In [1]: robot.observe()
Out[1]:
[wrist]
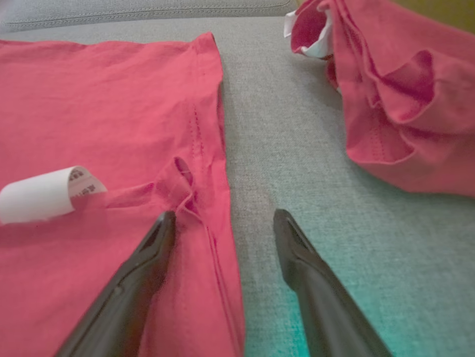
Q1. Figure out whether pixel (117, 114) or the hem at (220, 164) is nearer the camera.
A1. hem at (220, 164)

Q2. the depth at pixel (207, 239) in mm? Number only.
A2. 93

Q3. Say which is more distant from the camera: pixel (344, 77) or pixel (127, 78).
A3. pixel (127, 78)

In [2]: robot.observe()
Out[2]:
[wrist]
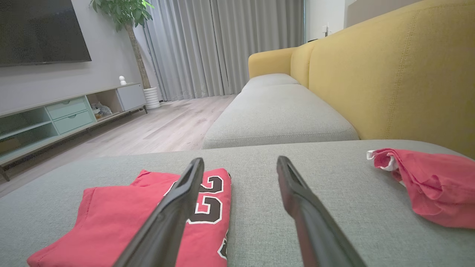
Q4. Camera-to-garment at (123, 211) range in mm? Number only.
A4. 233

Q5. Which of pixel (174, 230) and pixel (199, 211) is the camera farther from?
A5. pixel (199, 211)

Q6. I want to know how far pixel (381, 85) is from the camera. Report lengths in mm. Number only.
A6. 500

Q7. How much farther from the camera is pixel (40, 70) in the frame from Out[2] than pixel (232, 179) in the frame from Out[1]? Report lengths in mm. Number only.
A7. 1694

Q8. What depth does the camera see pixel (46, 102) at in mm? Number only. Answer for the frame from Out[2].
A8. 1592

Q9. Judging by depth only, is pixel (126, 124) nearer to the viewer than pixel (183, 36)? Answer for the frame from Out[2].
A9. Yes

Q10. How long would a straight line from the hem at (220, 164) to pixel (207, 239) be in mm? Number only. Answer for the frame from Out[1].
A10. 37

